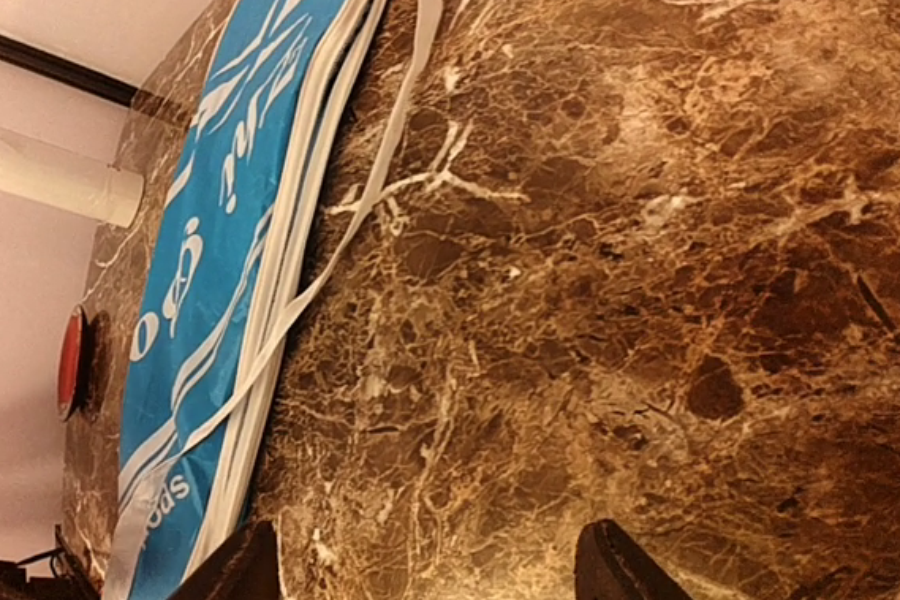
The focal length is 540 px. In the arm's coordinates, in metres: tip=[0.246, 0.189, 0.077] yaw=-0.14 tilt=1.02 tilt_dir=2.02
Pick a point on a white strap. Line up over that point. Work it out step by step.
White strap: pixel (132, 526)
Spot straight below the gripper: (590, 513)
Error right in the picture ~ -0.287 m
Error up in the picture ~ -0.037 m
Picture right, in the arm's axes = (cos(yaw), sin(yaw)) = (cos(-0.14), sin(-0.14)) = (0.990, -0.140)
Picture up, in the arm's axes = (-sin(yaw), cos(yaw)) = (0.140, 0.990)
Move = error right * picture right + error up * picture up = -0.287 * (0.990, -0.140) + (-0.037) * (0.140, 0.990) = (-0.289, 0.004) m
New position = tip + move = (0.246, 0.189) + (-0.289, 0.004) = (-0.043, 0.193) m
Length of the move = sqrt((-0.289)**2 + 0.004**2) = 0.289 m
Lined up before the move (within 0.02 m)? 0.289 >= 0.02, so no
